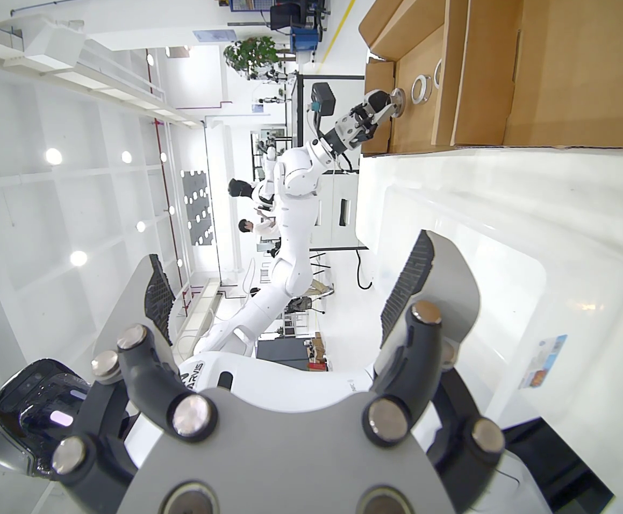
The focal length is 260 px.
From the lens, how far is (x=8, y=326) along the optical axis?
273.4 centimetres

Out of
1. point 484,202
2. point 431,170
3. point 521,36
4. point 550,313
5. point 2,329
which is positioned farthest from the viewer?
point 2,329

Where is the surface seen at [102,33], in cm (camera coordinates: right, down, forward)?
(-281.4, -301.1, 292.7)

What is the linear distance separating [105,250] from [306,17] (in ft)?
16.552

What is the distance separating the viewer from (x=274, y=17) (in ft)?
10.951

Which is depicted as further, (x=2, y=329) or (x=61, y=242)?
(x=61, y=242)

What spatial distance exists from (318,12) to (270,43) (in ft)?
2.750

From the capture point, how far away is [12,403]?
36.2 cm

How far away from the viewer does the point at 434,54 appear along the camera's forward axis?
1.424ft

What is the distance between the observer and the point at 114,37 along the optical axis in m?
3.116

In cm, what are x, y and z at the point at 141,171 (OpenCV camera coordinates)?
(-370.5, -181.6, 514.9)

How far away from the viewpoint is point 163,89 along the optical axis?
5340mm

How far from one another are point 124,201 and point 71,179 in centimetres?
116.2

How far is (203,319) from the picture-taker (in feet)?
21.192

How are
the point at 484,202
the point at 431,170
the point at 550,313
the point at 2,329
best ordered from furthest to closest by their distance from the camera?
the point at 2,329 > the point at 431,170 > the point at 484,202 > the point at 550,313

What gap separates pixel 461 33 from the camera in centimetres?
30.0

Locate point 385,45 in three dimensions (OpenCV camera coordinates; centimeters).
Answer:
(15.4, -44.3, 51.6)

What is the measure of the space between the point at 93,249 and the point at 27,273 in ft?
3.625

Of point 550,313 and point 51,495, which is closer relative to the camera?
point 550,313

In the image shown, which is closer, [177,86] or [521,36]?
[521,36]

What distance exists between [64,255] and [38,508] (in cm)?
320.3

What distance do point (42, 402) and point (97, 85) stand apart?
4.994m

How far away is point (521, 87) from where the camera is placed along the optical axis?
0.279 m
